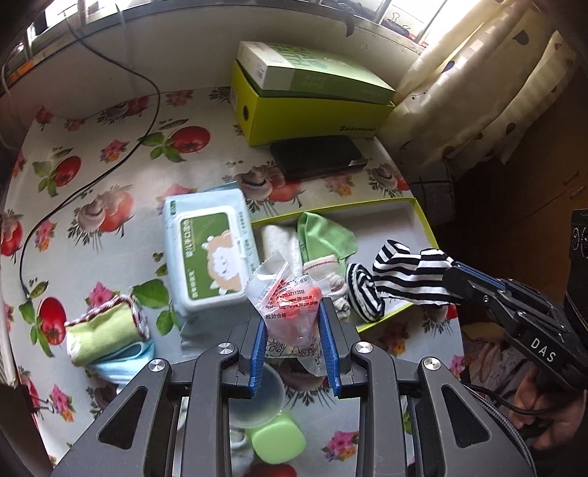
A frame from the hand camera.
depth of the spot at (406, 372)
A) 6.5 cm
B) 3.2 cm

A

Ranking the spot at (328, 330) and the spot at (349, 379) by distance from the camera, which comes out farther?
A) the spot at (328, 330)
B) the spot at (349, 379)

A

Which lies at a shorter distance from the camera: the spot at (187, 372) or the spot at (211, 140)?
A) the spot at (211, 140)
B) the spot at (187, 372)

B

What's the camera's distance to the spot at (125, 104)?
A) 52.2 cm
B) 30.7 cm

B

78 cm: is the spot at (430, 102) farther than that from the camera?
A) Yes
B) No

B

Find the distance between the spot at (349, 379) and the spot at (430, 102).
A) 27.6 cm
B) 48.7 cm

B

